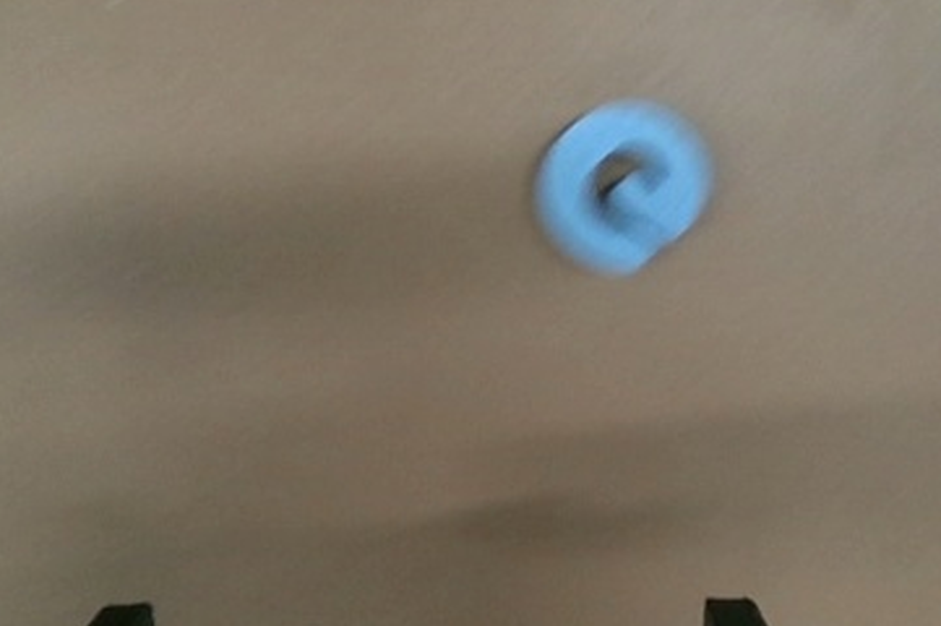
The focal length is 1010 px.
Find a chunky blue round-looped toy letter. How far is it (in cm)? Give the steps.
Pixel: (626, 176)
Edges: (559, 247), (685, 121)
Size in pixels = sqrt((685 - 559)^2 + (247 - 121)^2) = 178 px
Actual size: about 3.7 cm
Distance from the camera = focal length * actual size / size in pixels = 1010 * 3.7 / 178 = 21.0 cm
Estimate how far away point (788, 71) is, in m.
0.208
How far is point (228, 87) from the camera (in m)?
0.213
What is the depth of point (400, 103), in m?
0.212
